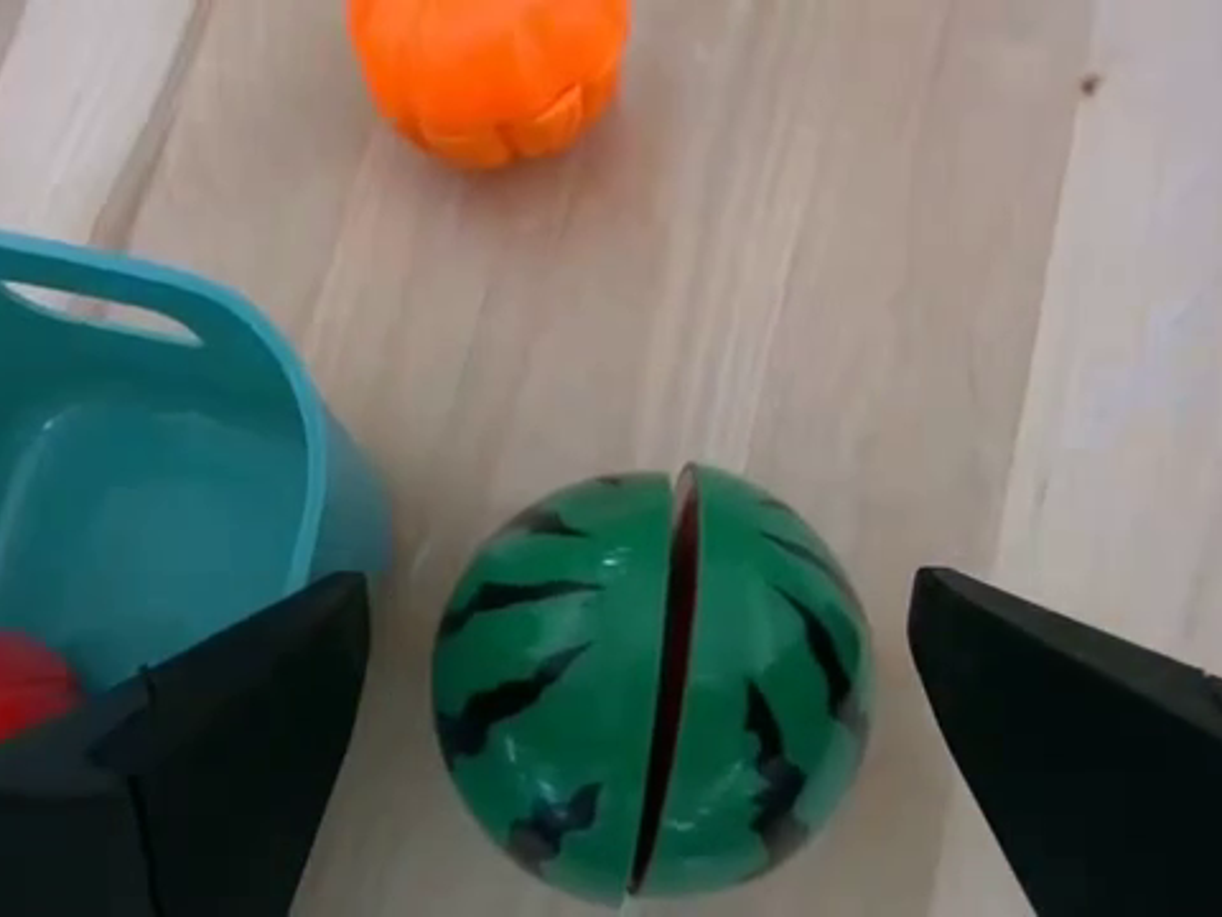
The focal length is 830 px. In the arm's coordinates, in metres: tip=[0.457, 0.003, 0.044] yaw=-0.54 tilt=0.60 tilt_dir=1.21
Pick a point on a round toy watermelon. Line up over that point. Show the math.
Round toy watermelon: at (653, 661)
Going straight down, the gripper lands at: (639, 602)
Offset right in the image: about 0.002 m
Offset up in the image: about -0.007 m
Image right, in the arm's axes = (cos(yaw), sin(yaw)) = (cos(-0.54), sin(-0.54)) = (0.858, -0.514)
Image up, in the arm's axes = (-sin(yaw), cos(yaw)) = (0.514, 0.858)
Move = offset right * image right + offset up * image up = 0.002 * (0.858, -0.514) + (-0.007) * (0.514, 0.858) = (-0.002, -0.007) m
Goal = tip + move = (0.457, 0.003) + (-0.002, -0.007) = (0.455, -0.004) m
Distance to move = sqrt((-0.002)^2 + (-0.007)^2) = 0.007 m
Lined up before moving (within 0.02 m)? 0.007 < 0.02, so yes
